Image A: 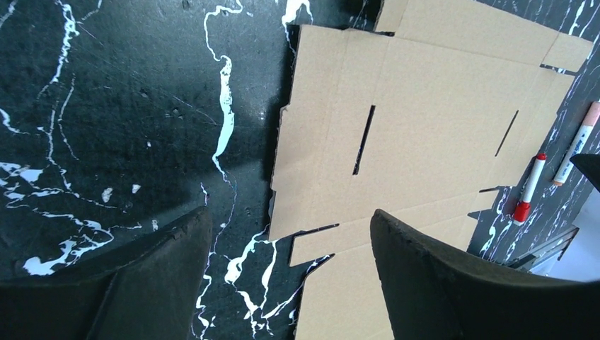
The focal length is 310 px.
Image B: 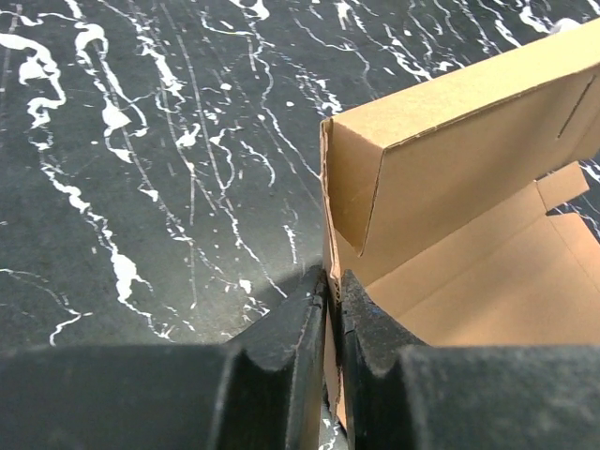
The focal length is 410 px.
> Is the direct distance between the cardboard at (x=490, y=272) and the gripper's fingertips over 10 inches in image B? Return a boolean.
False
